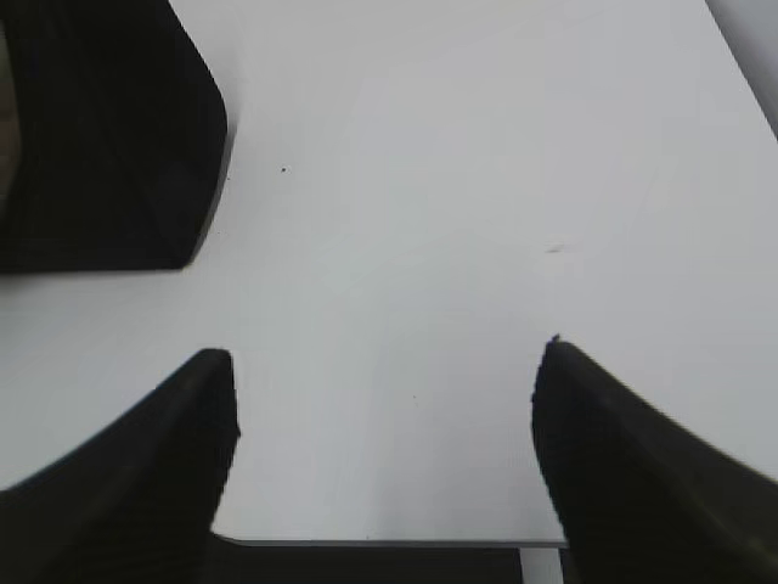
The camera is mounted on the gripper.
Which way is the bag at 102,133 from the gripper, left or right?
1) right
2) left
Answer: 2)
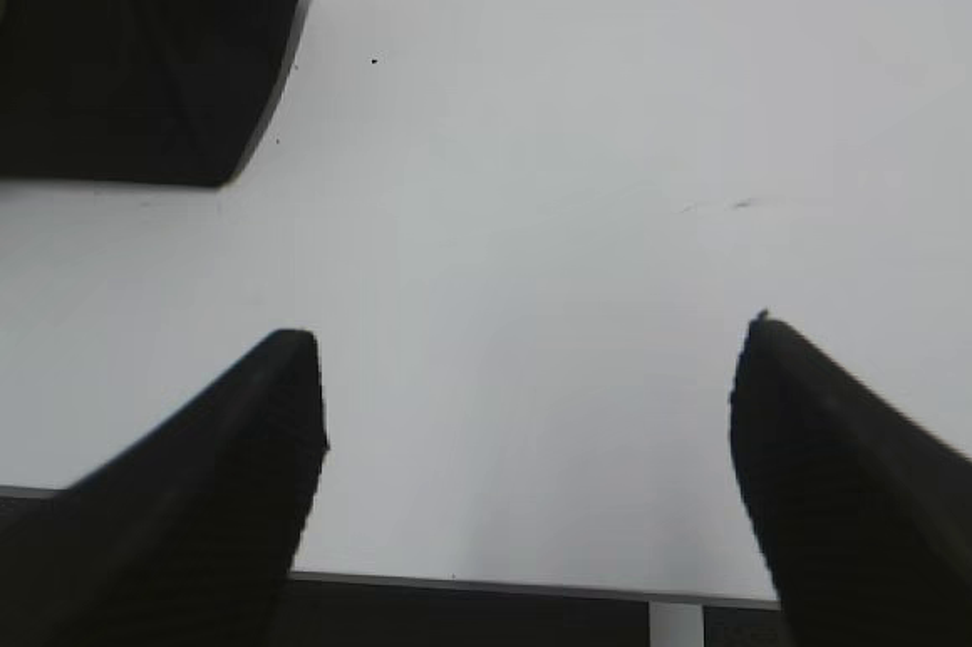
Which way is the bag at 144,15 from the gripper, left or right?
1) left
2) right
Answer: 1)
